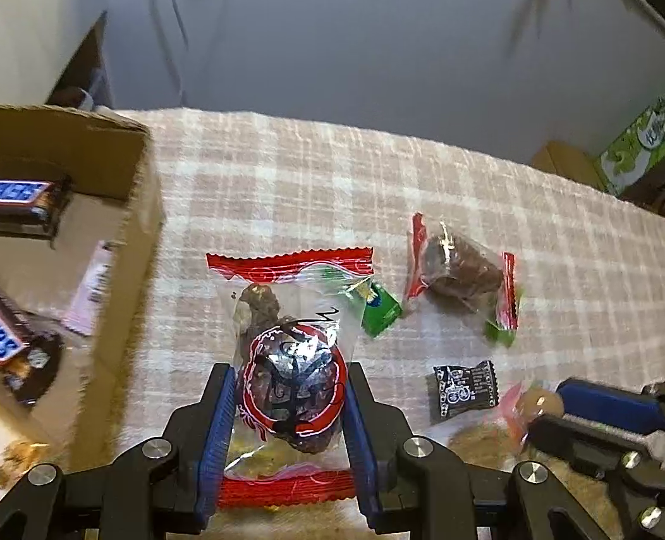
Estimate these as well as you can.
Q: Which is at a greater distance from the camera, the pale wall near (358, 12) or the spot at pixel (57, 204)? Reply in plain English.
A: The farther one is the pale wall near (358, 12).
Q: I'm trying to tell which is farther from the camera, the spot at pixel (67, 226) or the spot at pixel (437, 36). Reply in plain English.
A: The spot at pixel (437, 36), I'd say.
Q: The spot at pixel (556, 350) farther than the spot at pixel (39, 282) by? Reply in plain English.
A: The gap is 8.1 cm.
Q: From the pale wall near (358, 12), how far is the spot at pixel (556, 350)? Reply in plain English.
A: Around 57.0 cm.
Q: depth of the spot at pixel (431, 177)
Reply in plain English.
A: That's 27.0 cm.
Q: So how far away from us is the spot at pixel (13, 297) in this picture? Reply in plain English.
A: 15.3 cm or so.
